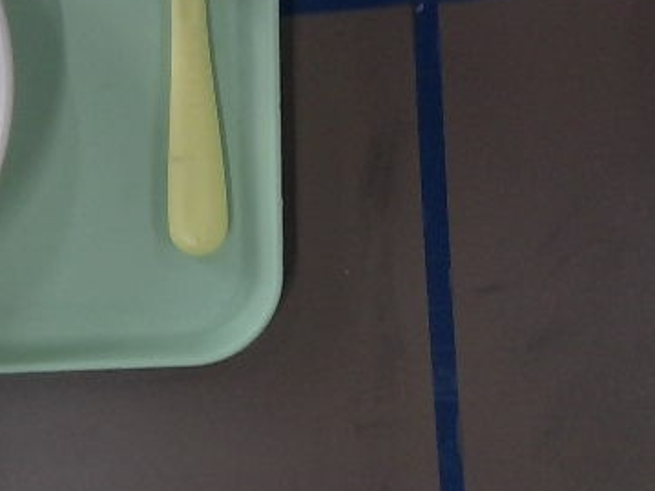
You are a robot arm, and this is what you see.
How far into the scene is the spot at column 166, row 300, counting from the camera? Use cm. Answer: 31.6 centimetres
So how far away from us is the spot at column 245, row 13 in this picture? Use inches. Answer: 12.3 inches
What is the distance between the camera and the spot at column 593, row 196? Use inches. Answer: 13.4 inches
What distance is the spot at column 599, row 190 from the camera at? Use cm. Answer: 34.0 centimetres
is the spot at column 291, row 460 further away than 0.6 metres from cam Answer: no
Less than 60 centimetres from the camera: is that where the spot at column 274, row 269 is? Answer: yes
